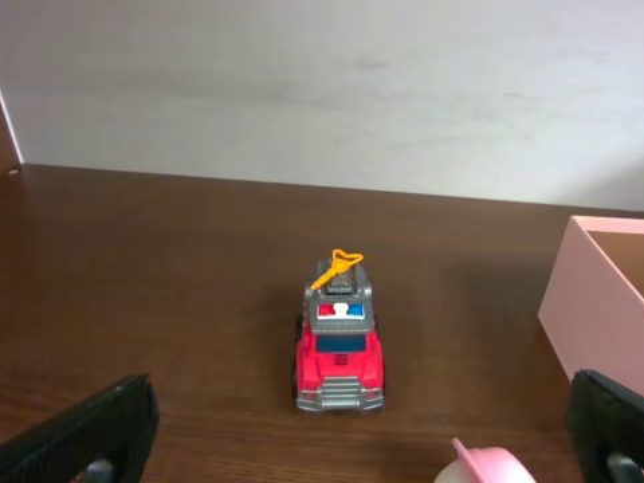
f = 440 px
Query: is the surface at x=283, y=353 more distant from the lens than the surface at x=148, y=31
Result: no
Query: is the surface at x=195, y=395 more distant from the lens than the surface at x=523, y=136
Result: no
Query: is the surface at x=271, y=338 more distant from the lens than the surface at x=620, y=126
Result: no
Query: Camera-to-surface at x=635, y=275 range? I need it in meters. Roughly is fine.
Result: about 0.35 meters
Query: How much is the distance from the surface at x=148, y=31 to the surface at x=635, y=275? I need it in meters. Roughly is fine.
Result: about 0.62 meters
